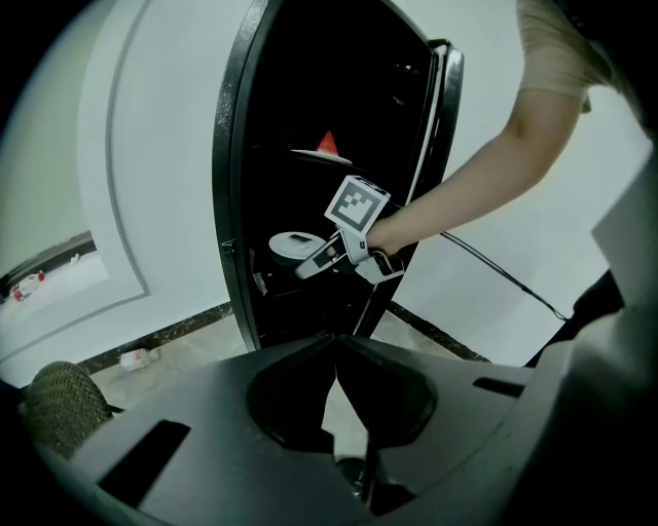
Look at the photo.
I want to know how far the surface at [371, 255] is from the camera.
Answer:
About 0.228 meters from the camera.
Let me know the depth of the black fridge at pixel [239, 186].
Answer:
0.153 meters or so.
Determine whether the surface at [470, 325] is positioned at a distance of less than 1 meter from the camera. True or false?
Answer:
true
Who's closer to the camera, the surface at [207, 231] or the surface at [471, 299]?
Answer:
The surface at [207, 231] is closer.
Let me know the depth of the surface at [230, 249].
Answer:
I'd say 0.181 meters.
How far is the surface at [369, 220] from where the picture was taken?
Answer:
About 0.198 meters from the camera.
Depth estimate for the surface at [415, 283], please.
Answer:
Close to 0.741 meters.
